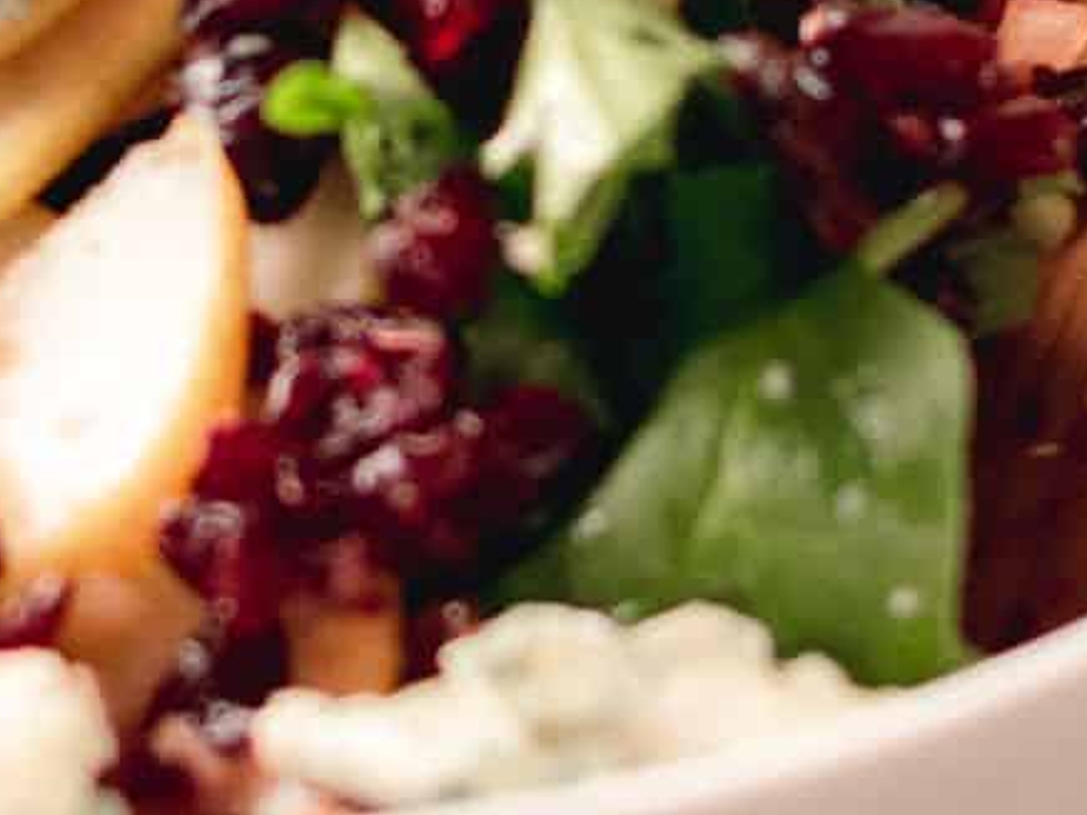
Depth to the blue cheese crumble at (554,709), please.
20.0 inches.
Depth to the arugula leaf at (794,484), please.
20.8 inches.
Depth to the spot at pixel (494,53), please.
21.7 inches.
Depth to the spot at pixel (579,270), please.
21.2 inches.
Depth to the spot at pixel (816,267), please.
21.4 inches.
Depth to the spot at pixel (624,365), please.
21.5 inches.
